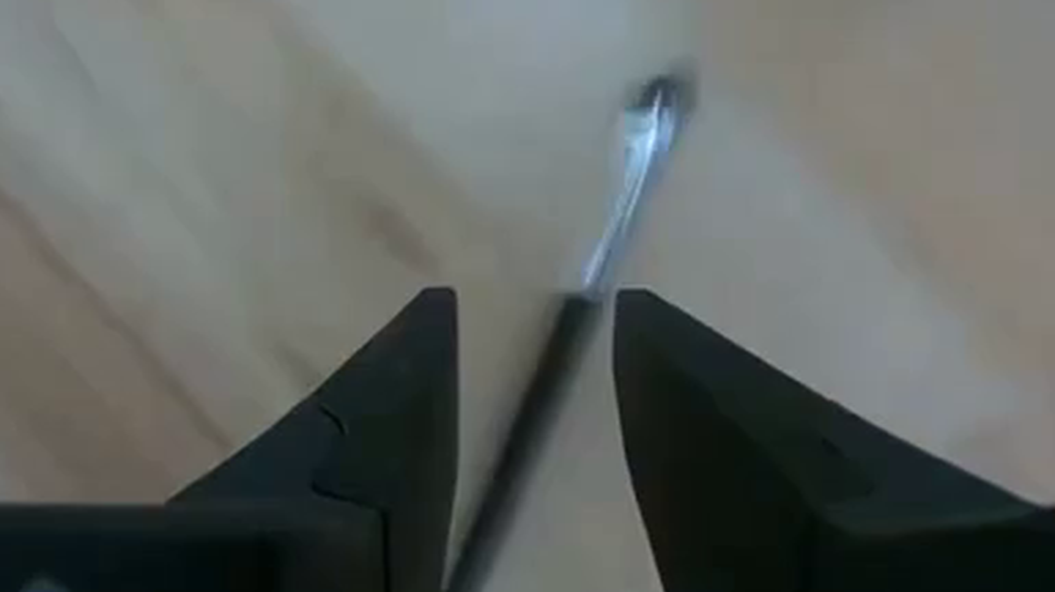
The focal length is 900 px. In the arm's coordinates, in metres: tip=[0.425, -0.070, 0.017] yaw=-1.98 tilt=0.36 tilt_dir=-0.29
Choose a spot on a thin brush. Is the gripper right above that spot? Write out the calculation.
Thin brush: at (628, 176)
Going straight down, the gripper lands at: (526, 291)
Error right in the image ≈ 0.015 m
Error up in the image ≈ 0.018 m
Image right, in the arm's axes = (cos(yaw), sin(yaw)) = (cos(-1.98), sin(-1.98)) = (-0.398, -0.917)
Image up, in the arm's axes = (-sin(yaw), cos(yaw)) = (0.917, -0.398)
Move = error right × image right + error up × image up = 0.015 × (-0.398, -0.917) + 0.018 × (0.917, -0.398) = (0.011, -0.021) m
Target = tip + move = (0.425, -0.070) + (0.011, -0.021) = (0.436, -0.091) m
Length of the move = √(0.011² + (-0.021)²) = 0.024 m
Lined up (within 0.02 m)? 0.024 ≥ 0.02, so no
